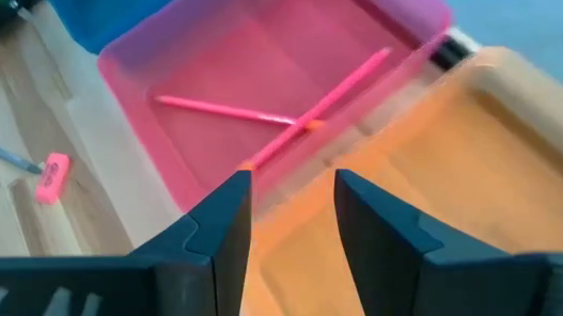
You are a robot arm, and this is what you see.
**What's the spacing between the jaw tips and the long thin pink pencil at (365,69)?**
24.3 centimeters

